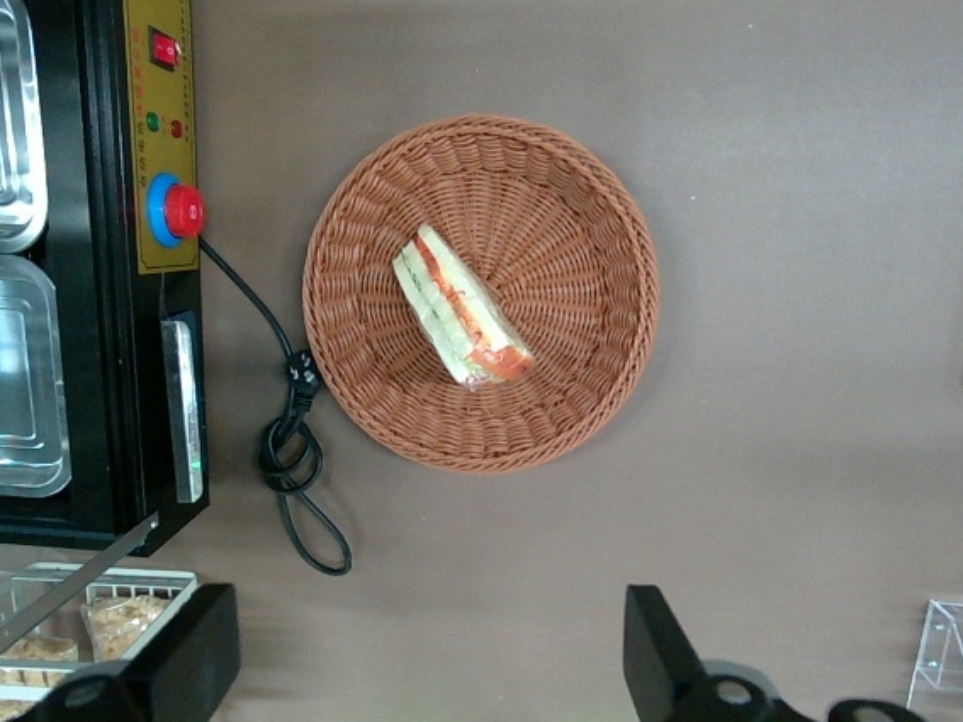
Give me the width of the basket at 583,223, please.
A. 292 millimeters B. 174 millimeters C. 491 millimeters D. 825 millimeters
A
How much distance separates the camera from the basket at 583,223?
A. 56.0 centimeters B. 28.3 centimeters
A
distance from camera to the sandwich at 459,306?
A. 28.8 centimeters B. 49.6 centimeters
B
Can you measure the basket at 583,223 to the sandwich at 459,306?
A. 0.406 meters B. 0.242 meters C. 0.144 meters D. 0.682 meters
C
